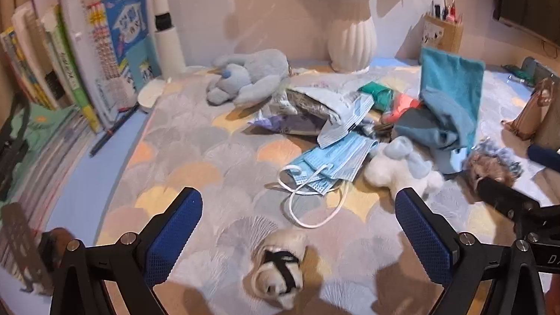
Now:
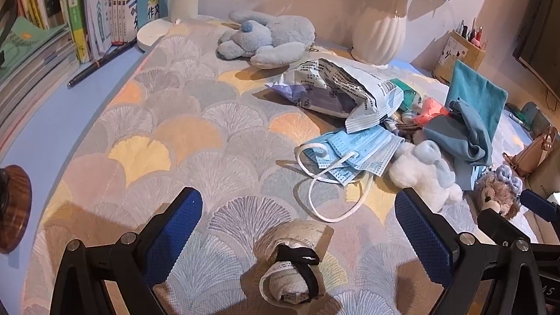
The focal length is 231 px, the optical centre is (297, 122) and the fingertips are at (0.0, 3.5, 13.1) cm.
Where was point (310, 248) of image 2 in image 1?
[286, 250]
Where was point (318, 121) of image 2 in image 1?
[300, 142]
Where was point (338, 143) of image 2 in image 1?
[313, 159]
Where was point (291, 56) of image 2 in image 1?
[267, 90]
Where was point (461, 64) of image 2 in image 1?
[428, 50]
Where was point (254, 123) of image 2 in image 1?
[244, 157]
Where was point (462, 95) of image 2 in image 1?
[435, 80]
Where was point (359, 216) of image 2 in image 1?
[339, 218]
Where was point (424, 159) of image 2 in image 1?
[394, 155]
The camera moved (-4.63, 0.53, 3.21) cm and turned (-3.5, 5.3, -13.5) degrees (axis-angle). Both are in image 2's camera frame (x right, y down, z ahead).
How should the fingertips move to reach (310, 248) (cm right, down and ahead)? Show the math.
In image 1: (286, 250)
Lens distortion: too large to triangulate
Estimated depth ≈ 11.3 cm
Right of the camera ≈ 0.7 cm
Down from the camera ≈ 6.9 cm
Offset = (right, down, depth) - fingertips = (0.7, 6.9, 11.3) - (0.0, 3.5, 13.1) = (0.7, 3.4, -1.8) cm
Between the fingers? no
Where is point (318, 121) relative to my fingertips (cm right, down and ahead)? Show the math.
In image 1: (300, 142)
Lens distortion: small
Corrected for the turn = (300, 142) rotated by (3.5, -5.3, 13.5) degrees = (276, 126)
Disparity in x = 276 - 318 = -42 px
Pixels from centre = 276 - 297 = -21 px
Depth = (focal length · move right - pixels from centre · move ahead) / disparity = (231 · (-4.63) - (-21) · 3.21) / (-42) = (-1069.53 - (-67.41)) / (-42) = -1002.12 / (-42) = 23.9 cm
Right of the camera = (x - centre x) · depth / focal length = (318 - 297) · 23.9 / 231 = 2.2 cm
Down from the camera = (y - centre y) · depth / focal length = (121 - 122) · 23.9 / 231 = -0.1 cm
Offset = (right, down, depth) - fingertips = (2.2, -0.1, 23.9) - (0.0, 3.5, 13.1) = (2.2, -3.6, 10.8) cm
Between the fingers? no
